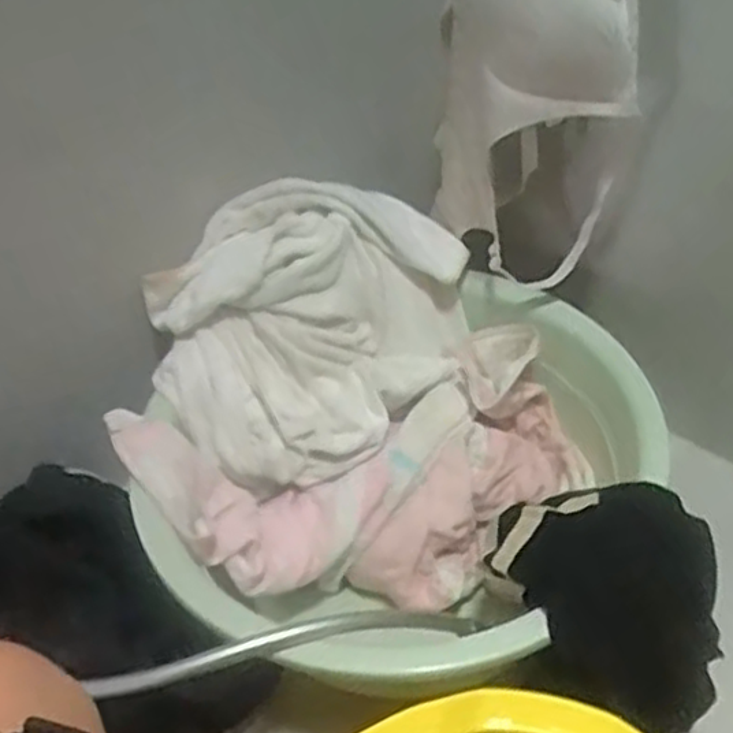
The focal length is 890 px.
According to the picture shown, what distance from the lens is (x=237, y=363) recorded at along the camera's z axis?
0.84m

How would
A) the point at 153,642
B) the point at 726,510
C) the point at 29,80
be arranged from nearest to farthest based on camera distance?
the point at 29,80 → the point at 153,642 → the point at 726,510

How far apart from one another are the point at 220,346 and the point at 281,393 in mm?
71

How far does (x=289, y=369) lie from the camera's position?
0.85 metres

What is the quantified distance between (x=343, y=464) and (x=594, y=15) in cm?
45.1

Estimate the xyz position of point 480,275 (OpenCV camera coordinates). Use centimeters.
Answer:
(12.2, -9.7, 94.0)

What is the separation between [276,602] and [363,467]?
14.4cm

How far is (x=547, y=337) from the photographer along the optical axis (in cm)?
89.8

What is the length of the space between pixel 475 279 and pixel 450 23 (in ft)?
0.89

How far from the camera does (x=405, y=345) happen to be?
0.93 meters

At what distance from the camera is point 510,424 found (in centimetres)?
91.9

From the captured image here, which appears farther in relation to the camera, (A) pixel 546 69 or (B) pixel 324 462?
(B) pixel 324 462

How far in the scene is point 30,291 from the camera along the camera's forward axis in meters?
1.00

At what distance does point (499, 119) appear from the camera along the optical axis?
2.453ft

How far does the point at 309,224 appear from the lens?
88.8cm

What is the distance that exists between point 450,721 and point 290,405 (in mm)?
337

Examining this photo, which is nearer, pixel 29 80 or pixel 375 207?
pixel 29 80

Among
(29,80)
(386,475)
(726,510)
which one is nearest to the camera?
(29,80)

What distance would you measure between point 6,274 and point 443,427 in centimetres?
48.6

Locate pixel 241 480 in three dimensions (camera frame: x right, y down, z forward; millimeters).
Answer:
(-118, 107, 854)

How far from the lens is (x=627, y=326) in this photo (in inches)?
37.56

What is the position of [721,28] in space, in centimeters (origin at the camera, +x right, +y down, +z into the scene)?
(30.4, -28.9, 73.7)

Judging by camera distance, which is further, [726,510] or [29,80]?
[726,510]
